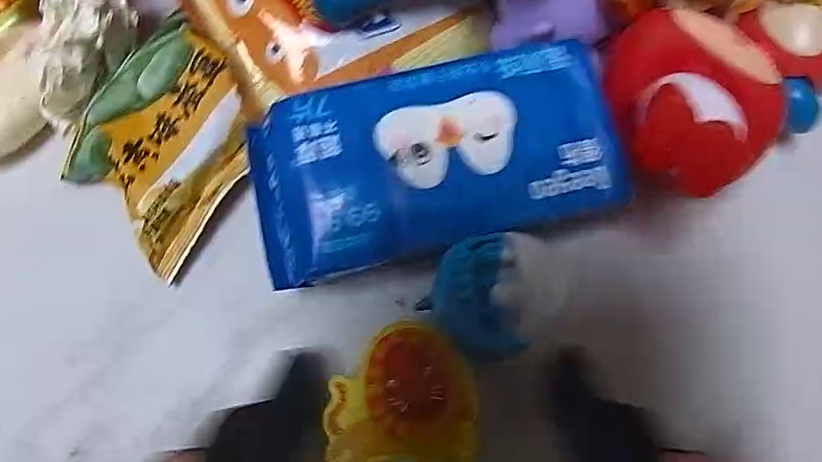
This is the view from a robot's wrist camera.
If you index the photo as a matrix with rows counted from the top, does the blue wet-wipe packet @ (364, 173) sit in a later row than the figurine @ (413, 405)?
no

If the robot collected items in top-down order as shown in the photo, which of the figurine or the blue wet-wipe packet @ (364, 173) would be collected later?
the figurine

